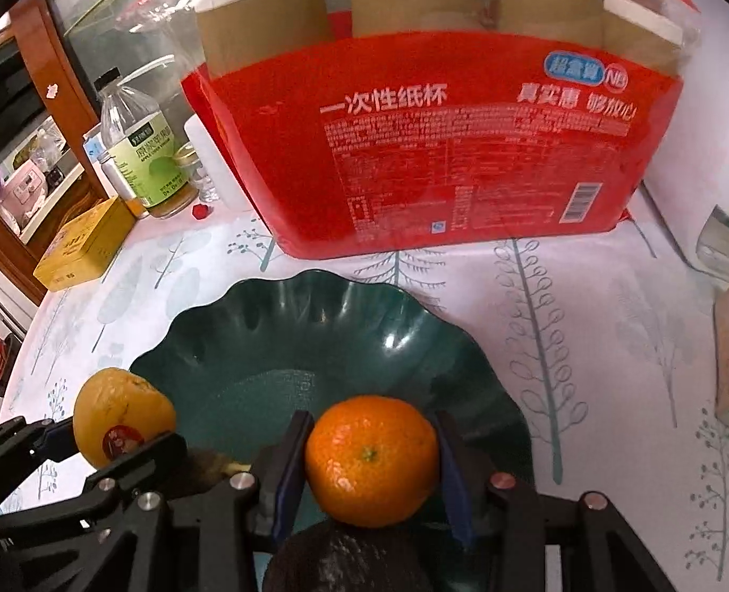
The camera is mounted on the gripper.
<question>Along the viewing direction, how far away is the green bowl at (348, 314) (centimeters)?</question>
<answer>about 17.3 cm</answer>
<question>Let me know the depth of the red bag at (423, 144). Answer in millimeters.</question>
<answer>about 141 mm</answer>
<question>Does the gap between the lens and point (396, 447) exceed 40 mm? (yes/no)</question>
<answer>yes</answer>
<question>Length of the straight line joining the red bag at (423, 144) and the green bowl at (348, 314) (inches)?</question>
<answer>about 3.7 in</answer>
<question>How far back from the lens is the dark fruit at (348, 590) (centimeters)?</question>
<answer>about 6.3 cm</answer>
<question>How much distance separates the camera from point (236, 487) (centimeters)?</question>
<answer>about 6.8 cm</answer>
